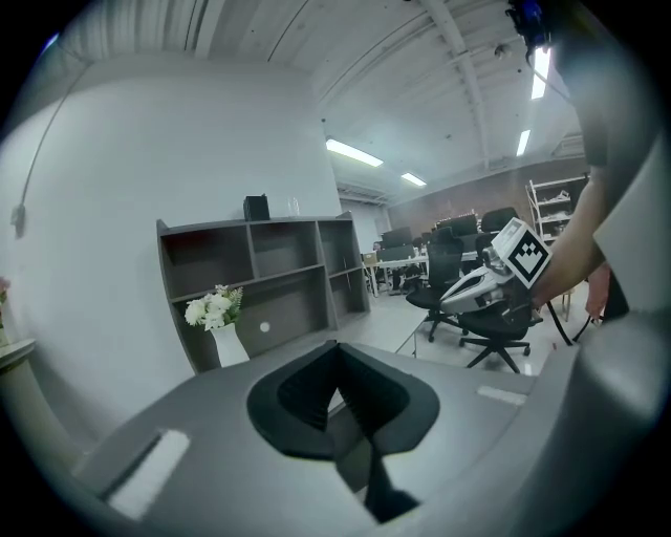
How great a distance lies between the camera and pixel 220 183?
58.6 cm

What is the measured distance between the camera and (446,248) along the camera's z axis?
5.472 ft

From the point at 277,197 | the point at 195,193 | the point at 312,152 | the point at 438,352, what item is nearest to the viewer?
the point at 195,193

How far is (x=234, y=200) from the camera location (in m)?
0.62

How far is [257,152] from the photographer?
691 mm

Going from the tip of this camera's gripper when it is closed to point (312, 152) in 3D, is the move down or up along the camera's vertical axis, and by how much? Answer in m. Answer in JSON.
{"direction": "up", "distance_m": 0.818}

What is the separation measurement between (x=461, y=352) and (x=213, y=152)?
229.5 cm

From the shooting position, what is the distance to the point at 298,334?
30.37 inches

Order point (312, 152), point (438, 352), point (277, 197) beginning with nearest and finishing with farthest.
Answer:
point (277, 197), point (312, 152), point (438, 352)

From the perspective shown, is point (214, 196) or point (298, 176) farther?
point (298, 176)

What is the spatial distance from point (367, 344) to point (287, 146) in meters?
1.15

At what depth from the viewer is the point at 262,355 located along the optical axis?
636mm

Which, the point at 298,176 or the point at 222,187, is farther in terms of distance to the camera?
the point at 298,176

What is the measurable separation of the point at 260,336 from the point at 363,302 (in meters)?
0.60

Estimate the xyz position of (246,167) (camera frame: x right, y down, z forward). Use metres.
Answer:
(-0.443, -0.505, 0.660)

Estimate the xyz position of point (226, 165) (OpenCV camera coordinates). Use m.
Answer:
(-0.521, -0.494, 0.599)

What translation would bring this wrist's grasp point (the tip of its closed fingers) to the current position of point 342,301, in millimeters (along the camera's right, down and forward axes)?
(39, 162, 864)

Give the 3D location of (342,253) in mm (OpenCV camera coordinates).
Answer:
(48, -88, 990)

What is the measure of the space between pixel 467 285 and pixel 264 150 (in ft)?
3.43

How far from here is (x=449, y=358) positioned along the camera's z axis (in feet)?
3.71

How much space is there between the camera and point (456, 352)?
3.781 feet

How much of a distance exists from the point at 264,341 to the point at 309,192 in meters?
0.84

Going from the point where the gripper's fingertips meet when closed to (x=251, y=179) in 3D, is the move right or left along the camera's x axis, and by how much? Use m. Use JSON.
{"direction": "left", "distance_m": 0.423}

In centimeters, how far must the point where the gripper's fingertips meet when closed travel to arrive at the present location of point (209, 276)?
65.7

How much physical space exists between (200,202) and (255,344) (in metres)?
0.68

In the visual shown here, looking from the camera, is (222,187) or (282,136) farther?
(282,136)

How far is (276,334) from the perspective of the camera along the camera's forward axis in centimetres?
70.5
